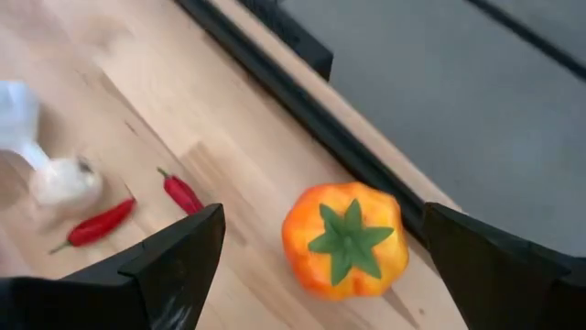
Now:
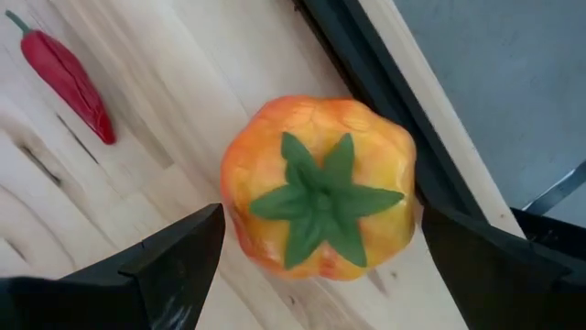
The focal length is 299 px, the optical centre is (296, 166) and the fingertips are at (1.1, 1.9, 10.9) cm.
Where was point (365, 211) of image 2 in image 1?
[375, 241]
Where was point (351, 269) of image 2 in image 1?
[373, 283]
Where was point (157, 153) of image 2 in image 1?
[237, 238]
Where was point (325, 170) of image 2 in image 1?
[346, 222]
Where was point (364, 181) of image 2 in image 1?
[370, 224]
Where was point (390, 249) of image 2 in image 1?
[394, 264]
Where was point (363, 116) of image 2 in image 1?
[363, 190]
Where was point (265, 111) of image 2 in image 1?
[306, 194]
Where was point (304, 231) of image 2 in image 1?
[340, 260]
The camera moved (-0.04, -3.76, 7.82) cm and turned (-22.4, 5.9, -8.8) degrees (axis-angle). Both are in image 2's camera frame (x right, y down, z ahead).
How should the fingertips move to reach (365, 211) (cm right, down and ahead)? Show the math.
In image 1: (375, 241)
Lens distortion: small
With the camera's turn undone = (375, 241) rotated by (22.4, -5.9, 8.8) degrees = (338, 131)
Parallax in y = 131 - 211 = -80 px
Pixels from centre = 131 - 166 = -35 px
Depth = (focal length * move down - pixels from centre * move ahead) / parallax = (299 * (-3.76) - (-35) * 7.82) / (-80) = (-1124.24 - (-273.7)) / (-80) = -850.54 / (-80) = 10.6 cm
Right of the camera = (x - centre x) * depth / focal length = (365 - 296) * 10.6 / 299 = 2.4 cm
Down from the camera = (y - centre y) * depth / focal length = (211 - 166) * 10.6 / 299 = 1.6 cm
From the fingertips = (right, down, depth) - fingertips = (2.4, 1.6, 10.6) - (1.1, 1.9, 10.9) = (1.3, -0.3, -0.3) cm
If I closed now, would that point be between the fingertips? yes
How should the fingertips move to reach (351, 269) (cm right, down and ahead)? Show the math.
In image 1: (373, 283)
Lens distortion: small
With the camera's turn undone = (373, 283) rotated by (22.4, -5.9, 8.8) degrees = (328, 167)
Parallax in y = 167 - 269 = -102 px
Pixels from centre = 167 - 166 = 1 px
Depth = (focal length * move down - pixels from centre * move ahead) / parallax = (299 * (-3.76) - 1 * 7.82) / (-102) = (-1124.24 - 7.82) / (-102) = -1132.06 / (-102) = 11.1 cm
Right of the camera = (x - centre x) * depth / focal length = (351 - 296) * 11.1 / 299 = 2.0 cm
Down from the camera = (y - centre y) * depth / focal length = (269 - 166) * 11.1 / 299 = 3.8 cm
From the fingertips = (right, down, depth) - fingertips = (2.0, 3.8, 11.1) - (1.1, 1.9, 10.9) = (0.9, 1.9, 0.2) cm
If I closed now, would that point be between the fingertips? no
